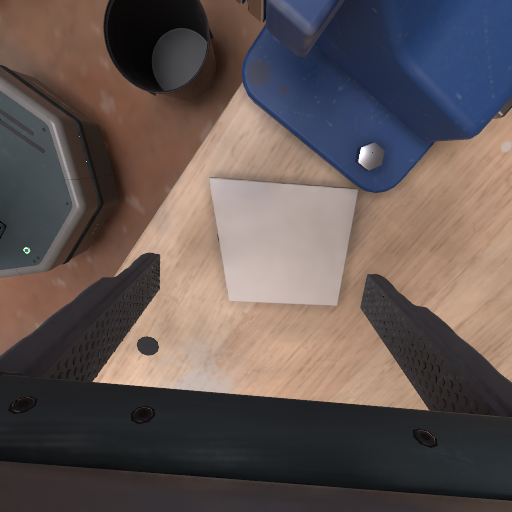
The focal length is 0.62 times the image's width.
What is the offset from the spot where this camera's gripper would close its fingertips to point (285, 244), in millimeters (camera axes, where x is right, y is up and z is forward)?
(18, 25, 34)

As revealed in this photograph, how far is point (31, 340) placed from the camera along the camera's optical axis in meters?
0.104

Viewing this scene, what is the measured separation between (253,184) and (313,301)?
0.330ft

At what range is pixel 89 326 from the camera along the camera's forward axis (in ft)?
0.383

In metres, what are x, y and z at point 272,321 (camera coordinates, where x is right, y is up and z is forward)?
(0.014, -0.054, 0.270)

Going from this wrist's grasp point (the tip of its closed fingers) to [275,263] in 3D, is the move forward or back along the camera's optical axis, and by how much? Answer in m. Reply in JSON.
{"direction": "forward", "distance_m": 0.038}

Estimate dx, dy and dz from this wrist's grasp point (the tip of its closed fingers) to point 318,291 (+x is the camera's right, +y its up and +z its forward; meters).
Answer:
(0.044, -0.011, 0.045)

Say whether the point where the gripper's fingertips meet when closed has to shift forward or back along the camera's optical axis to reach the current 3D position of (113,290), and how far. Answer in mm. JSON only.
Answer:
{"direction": "back", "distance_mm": 63}

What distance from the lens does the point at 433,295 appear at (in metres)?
0.261

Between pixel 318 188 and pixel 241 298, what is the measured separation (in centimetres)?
10.1

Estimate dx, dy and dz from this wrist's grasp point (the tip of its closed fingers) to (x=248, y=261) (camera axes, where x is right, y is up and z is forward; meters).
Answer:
(-0.010, 0.012, 0.038)

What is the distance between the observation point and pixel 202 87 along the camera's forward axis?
3.041ft

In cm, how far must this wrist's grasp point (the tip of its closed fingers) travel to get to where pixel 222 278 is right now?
6.0

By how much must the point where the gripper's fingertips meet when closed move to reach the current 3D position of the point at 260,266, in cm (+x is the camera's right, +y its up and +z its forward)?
(-0.1, 0.8, 3.9)

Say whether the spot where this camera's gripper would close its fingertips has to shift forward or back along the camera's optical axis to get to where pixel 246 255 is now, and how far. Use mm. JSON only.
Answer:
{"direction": "forward", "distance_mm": 37}

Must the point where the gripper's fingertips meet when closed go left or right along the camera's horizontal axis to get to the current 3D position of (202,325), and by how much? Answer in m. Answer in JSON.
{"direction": "left", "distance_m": 0.049}

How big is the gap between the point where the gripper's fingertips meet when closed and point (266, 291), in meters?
0.047

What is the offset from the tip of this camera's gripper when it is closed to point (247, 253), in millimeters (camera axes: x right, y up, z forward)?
(-10, 18, 36)

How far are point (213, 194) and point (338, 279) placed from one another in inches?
4.43

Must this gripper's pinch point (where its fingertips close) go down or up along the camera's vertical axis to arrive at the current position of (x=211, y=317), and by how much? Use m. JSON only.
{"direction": "down", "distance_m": 0.034}
